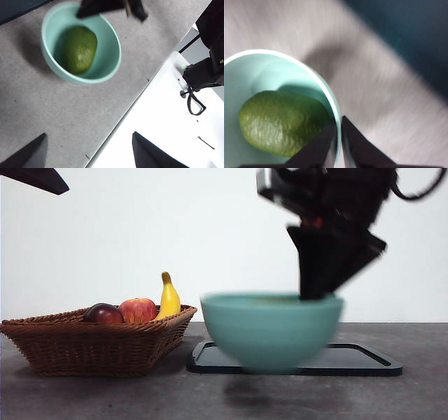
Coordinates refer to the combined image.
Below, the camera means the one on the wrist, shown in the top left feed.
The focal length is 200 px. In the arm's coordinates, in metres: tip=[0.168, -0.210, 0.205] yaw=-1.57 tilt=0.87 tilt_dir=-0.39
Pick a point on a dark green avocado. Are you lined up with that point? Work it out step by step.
Dark green avocado: at (80, 49)
Going straight down, the gripper lands at: (37, 162)
Offset right in the picture ≈ 0.033 m
Offset up in the picture ≈ 0.155 m
Picture right, in the arm's axes = (cos(yaw), sin(yaw)) = (cos(-1.57), sin(-1.57)) = (0.001, -1.000)
Picture up, in the arm's axes = (-sin(yaw), cos(yaw)) = (1.000, 0.001)
Move = offset right × picture right + offset up × picture up = 0.033 × (0.001, -1.000) + 0.155 × (1.000, 0.001) = (0.155, -0.033) m
Goal = tip + move = (0.168, -0.210) + (0.155, -0.033) = (0.323, -0.243) m
Distance to move = √(0.155² + (-0.033)²) = 0.158 m
Lined up (within 0.02 m)? 0.158 ≥ 0.02, so no
